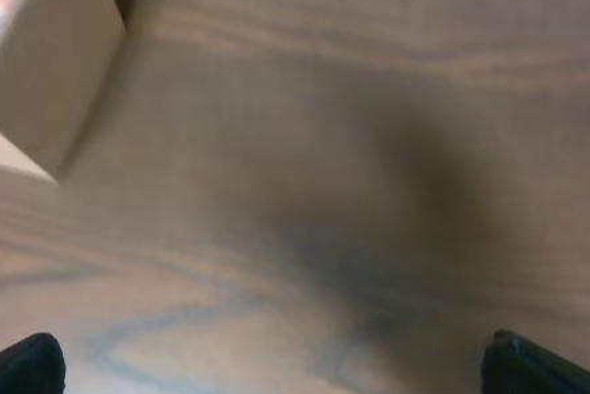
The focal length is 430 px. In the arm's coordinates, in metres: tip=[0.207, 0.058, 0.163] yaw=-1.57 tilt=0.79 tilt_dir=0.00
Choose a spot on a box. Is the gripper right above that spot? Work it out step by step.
Box: pixel (3, 119)
Going straight down, the gripper lands at: (267, 370)
Gap right in the image ~ -0.140 m
Gap up in the image ~ 0.122 m
Image right, in the arm's axes = (cos(yaw), sin(yaw)) = (cos(-1.57), sin(-1.57)) = (0.001, -1.000)
Image up, in the arm's axes = (-sin(yaw), cos(yaw)) = (1.000, 0.001)
Move = gap right * image right + gap up * image up = -0.140 * (0.001, -1.000) + 0.122 * (1.000, 0.001) = (0.122, 0.140) m
Goal = tip + move = (0.207, 0.058) + (0.122, 0.140) = (0.329, 0.198) m
Length of the move = sqrt(0.122**2 + 0.140**2) = 0.186 m
Lined up (within 0.02 m)? 0.186 >= 0.02, so no
